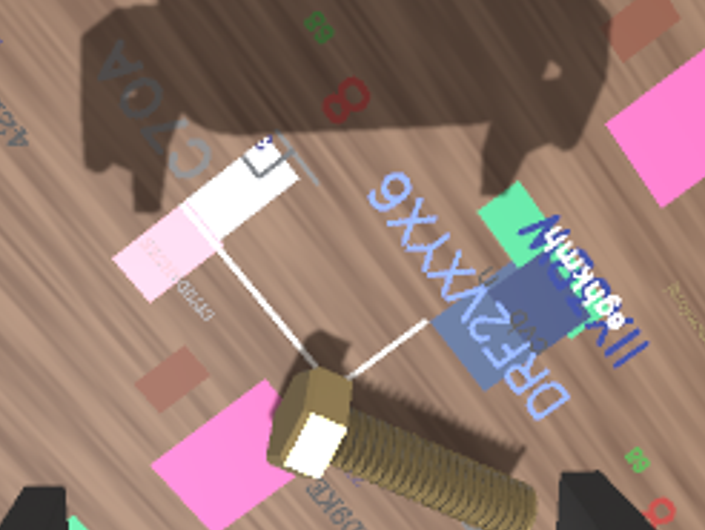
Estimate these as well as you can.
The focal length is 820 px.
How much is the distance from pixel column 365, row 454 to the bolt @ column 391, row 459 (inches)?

0.3

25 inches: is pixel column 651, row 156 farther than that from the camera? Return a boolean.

False

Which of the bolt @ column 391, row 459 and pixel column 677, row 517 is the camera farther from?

pixel column 677, row 517

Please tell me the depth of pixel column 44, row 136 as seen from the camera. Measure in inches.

9.3

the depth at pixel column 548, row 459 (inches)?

11.5

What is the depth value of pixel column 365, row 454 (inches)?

10.0

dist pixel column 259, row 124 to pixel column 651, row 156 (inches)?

4.9

